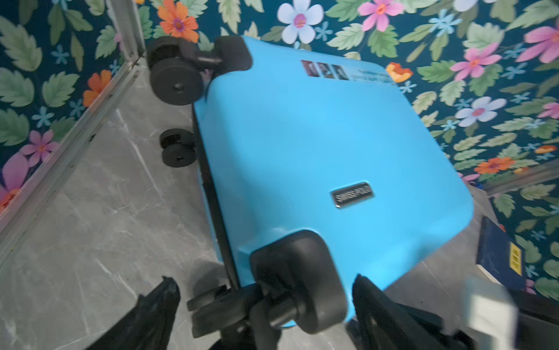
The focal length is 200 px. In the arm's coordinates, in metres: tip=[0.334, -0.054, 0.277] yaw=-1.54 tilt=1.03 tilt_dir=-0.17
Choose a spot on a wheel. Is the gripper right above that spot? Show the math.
Wheel: at (302, 273)
Where the gripper would land: (240, 293)
Gap right in the picture ~ 0.042 m
Gap up in the picture ~ 0.012 m
Picture right, in the arm's axes = (cos(yaw), sin(yaw)) = (cos(-1.54), sin(-1.54)) = (0.031, -1.000)
Picture up, in the arm's axes = (-sin(yaw), cos(yaw)) = (1.000, 0.031)
Move = gap right * picture right + gap up * picture up = 0.042 * (0.031, -1.000) + 0.012 * (1.000, 0.031) = (0.013, -0.042) m
Target = tip + move = (0.334, -0.054) + (0.013, -0.042) = (0.347, -0.096) m
Length of the move = sqrt(0.013**2 + (-0.042)**2) = 0.044 m
Lined up (within 0.02 m)? 0.044 >= 0.02, so no
